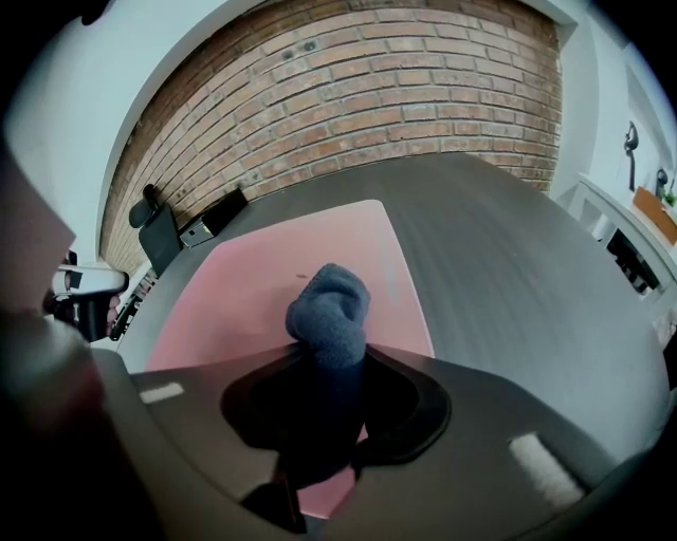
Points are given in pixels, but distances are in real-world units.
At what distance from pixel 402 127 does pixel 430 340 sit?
61.2 cm

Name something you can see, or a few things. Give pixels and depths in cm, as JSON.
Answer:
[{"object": "cloth", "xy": [331, 301], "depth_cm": 10.4}]

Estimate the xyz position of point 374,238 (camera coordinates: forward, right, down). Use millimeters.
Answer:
(212, 48, -38)

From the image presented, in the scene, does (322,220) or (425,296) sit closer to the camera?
(425,296)

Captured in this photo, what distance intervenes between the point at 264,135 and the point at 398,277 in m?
0.64

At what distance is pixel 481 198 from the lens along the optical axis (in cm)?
21.4

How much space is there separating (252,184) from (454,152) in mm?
788

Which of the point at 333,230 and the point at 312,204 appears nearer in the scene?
the point at 333,230

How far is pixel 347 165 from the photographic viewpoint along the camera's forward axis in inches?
20.41

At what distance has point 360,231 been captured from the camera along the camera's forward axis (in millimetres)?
232

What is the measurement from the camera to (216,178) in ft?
1.79

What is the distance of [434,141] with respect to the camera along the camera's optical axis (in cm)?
42.1

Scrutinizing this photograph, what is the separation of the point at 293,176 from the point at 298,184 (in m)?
0.04

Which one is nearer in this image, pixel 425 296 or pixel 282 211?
pixel 425 296

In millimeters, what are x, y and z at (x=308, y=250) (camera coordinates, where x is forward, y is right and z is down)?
(235, -47, -23)

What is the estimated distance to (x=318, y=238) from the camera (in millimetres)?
250

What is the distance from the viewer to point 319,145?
47.3cm

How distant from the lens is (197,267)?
34.5 centimetres
